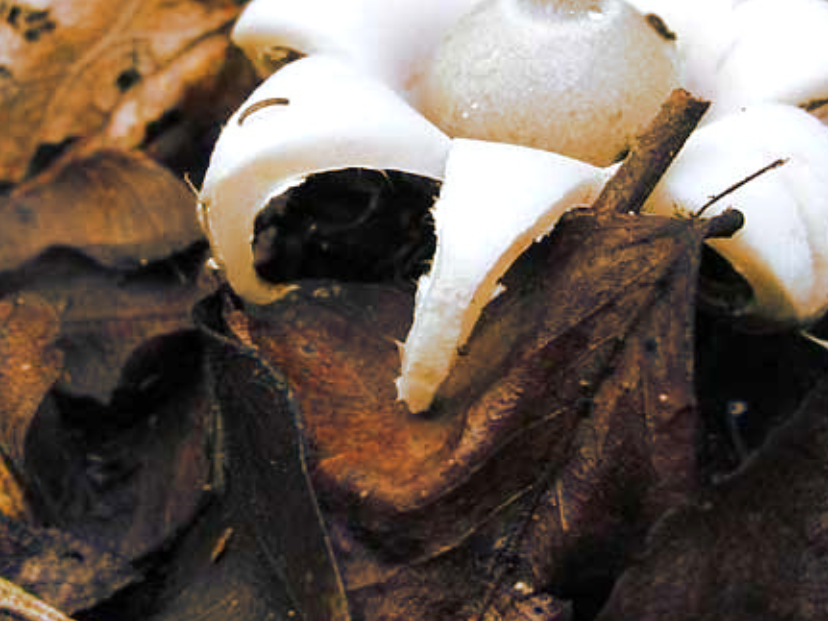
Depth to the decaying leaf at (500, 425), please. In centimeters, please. around 15 cm
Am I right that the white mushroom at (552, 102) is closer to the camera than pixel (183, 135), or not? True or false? true
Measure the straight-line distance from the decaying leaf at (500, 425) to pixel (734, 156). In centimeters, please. around 4 cm
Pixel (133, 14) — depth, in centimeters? around 22 cm
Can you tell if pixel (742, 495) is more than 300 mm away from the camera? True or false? false
